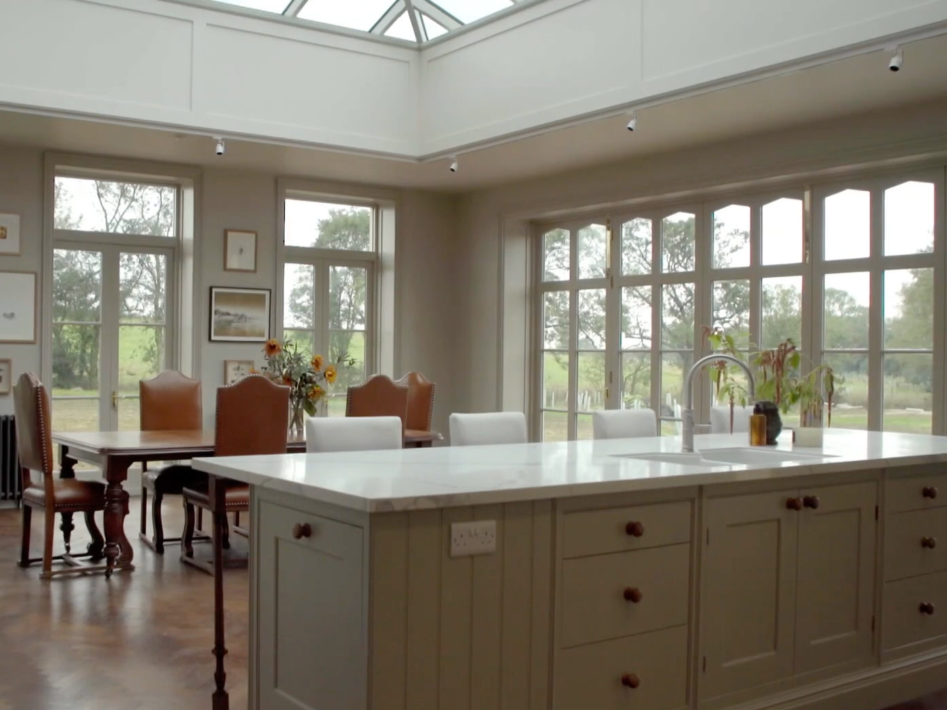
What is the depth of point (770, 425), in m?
4.25
